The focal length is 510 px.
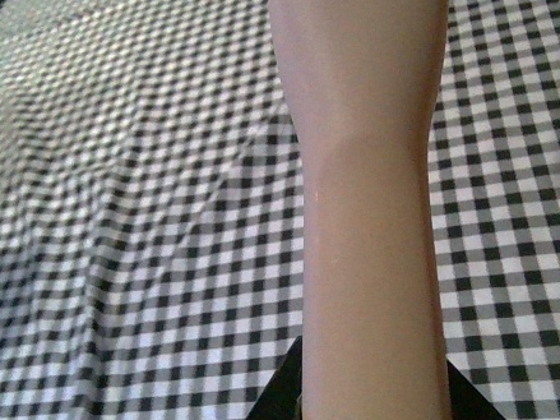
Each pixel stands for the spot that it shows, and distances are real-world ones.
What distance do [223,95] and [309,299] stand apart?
491mm

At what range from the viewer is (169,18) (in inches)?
27.66

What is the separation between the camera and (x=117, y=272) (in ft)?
1.473

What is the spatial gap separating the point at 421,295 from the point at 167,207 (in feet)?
1.366

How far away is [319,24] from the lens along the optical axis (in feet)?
0.315

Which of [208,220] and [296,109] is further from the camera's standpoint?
[208,220]

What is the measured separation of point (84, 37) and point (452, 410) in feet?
2.650

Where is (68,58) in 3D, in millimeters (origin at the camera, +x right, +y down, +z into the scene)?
(-297, -213, 750)

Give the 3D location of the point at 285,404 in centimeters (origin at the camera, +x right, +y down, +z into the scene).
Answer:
(0.1, 2.9, 7.5)

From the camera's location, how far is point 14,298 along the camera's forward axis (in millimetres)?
487

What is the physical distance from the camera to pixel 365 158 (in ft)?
0.280

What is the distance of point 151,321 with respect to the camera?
0.403 meters

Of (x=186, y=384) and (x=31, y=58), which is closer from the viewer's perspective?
(x=186, y=384)

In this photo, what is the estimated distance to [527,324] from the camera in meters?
0.284

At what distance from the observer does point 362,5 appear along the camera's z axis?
9.5 centimetres

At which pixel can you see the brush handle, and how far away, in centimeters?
(365,172), 8.4 centimeters
